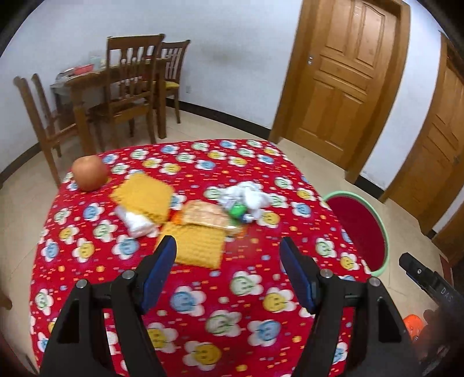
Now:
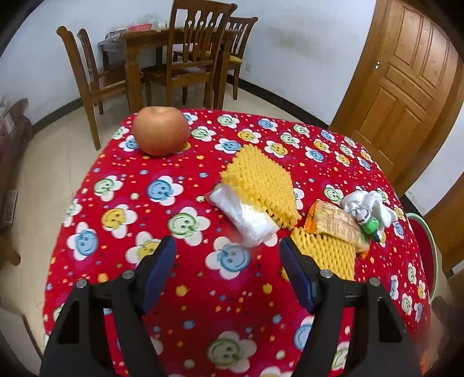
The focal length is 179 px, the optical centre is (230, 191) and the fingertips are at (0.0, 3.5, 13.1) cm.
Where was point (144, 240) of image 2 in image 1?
[82, 243]
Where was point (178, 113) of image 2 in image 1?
[97, 159]
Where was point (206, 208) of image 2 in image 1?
[115, 219]
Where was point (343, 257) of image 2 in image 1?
[208, 240]
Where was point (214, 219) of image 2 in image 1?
[119, 225]
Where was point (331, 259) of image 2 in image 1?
[194, 243]
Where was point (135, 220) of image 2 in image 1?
[77, 232]
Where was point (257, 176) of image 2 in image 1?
[134, 193]
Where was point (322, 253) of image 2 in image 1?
[186, 237]
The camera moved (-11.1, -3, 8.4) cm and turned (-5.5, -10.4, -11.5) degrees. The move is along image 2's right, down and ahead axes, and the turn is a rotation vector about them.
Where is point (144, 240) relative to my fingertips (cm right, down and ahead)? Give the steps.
Match in image 1: (82, 243)
Lens distortion: large, but it mostly cancels out here
With the camera's turn undone = (82, 243) rotated by (5.5, 10.4, 11.5) degrees = (127, 197)
Parallax in y = 197 − 240 = -43 px
Pixels from centre = 197 − 191 = 6 px
Depth = (focal length × move down − pixels from centre × move ahead) / parallax = (179 × (-3) − 6 × 8.4) / (-43) = (-537 − 50.4) / (-43) = -587.4 / (-43) = 13.7 cm
Right of the camera ≈ -7.3 cm
Down from the camera ≈ 4.2 cm
From the fingertips = (right, down, depth) − fingertips = (-7.3, 4.2, 13.7) − (0.0, 3.5, 13.1) = (-7.3, 0.7, 0.6) cm
Between the fingers? no
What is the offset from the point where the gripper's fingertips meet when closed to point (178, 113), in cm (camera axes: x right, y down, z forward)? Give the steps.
Match in image 1: (97, 159)
Lens distortion: too large to triangulate
Depth ≈ 20.3 cm
Right of the camera ≈ -6.4 cm
Down from the camera ≈ -9.8 cm
From the fingertips = (right, down, depth) − fingertips = (-6.4, -9.8, 20.3) − (0.0, 3.5, 13.1) = (-6.4, -13.3, 7.2) cm
Between the fingers? no
